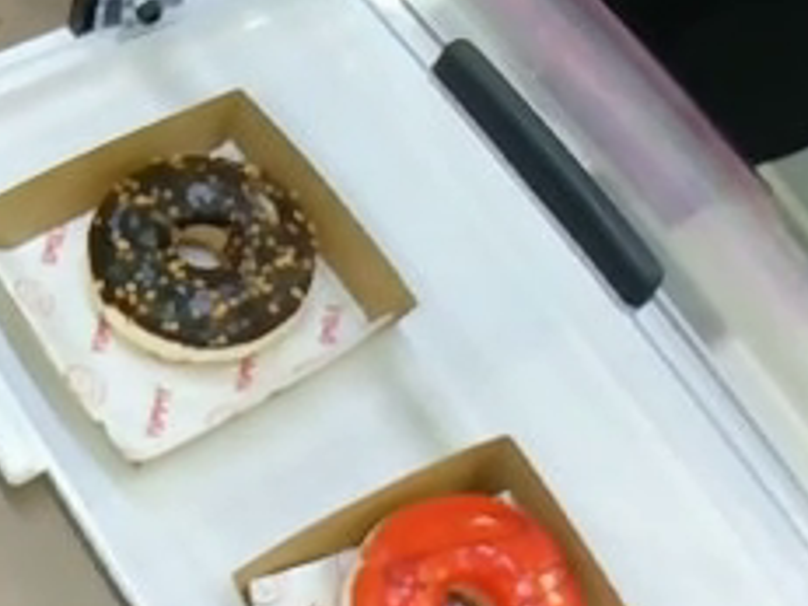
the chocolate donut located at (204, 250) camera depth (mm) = 509
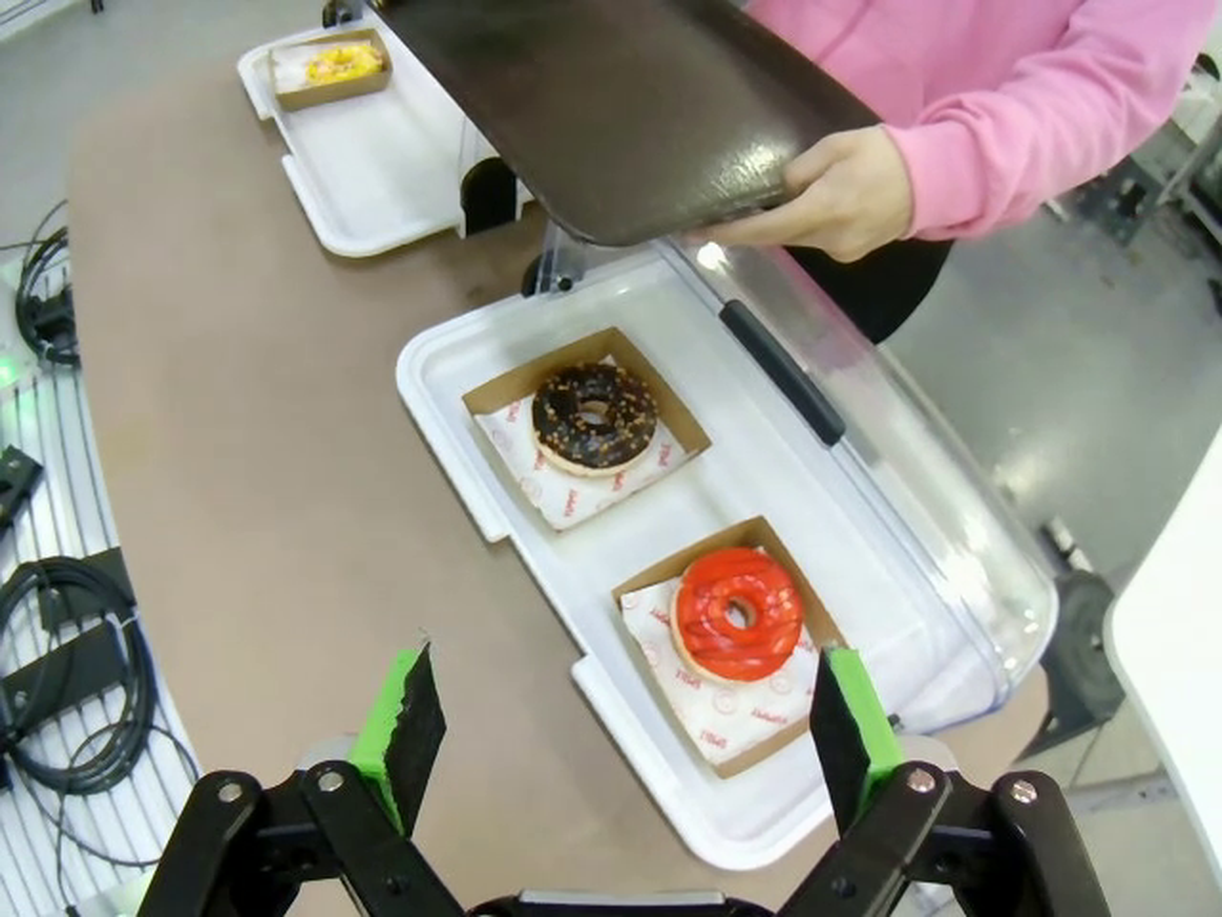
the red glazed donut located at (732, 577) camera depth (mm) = 457
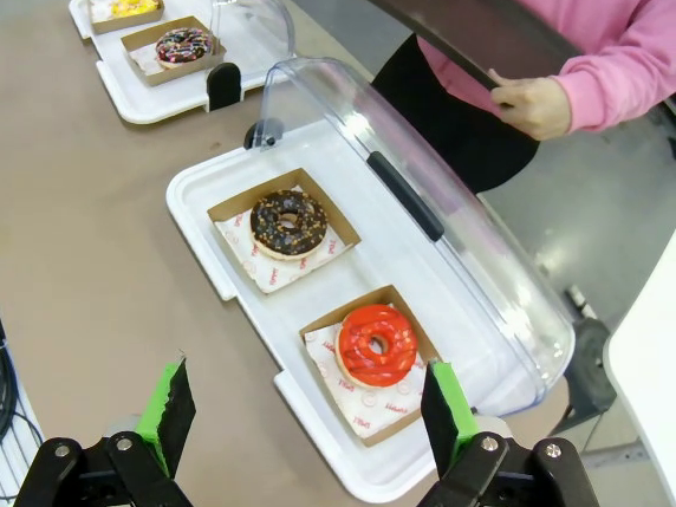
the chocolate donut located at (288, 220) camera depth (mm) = 510
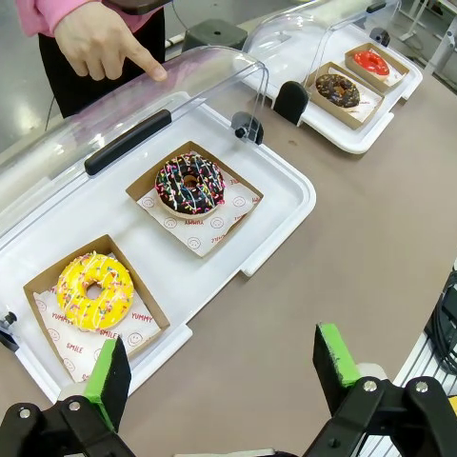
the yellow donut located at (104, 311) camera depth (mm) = 373
